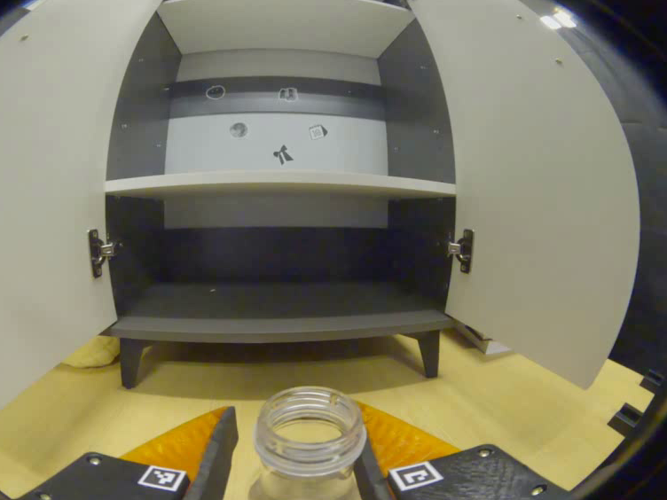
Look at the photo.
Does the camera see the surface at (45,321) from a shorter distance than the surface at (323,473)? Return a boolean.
false

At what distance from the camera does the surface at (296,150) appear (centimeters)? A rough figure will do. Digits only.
56

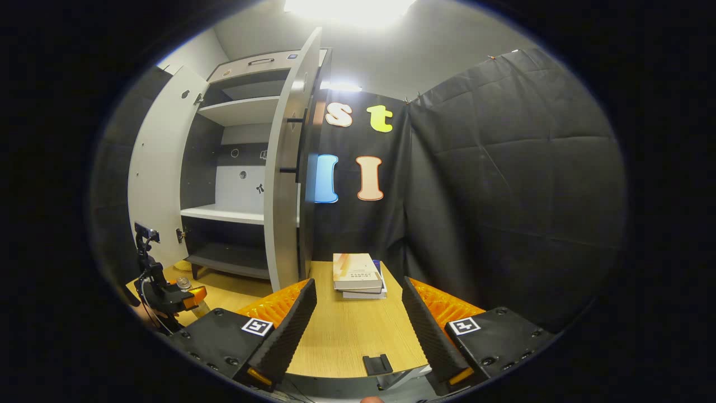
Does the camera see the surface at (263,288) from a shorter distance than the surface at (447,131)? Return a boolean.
true

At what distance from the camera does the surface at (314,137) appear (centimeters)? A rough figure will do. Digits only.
54

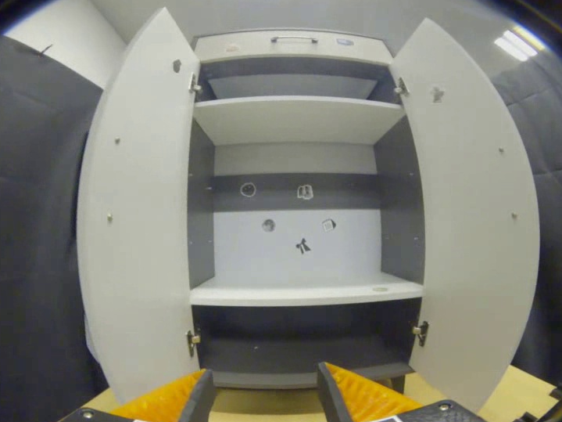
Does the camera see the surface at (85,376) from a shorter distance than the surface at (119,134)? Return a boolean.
false

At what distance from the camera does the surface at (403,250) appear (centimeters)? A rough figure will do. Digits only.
54

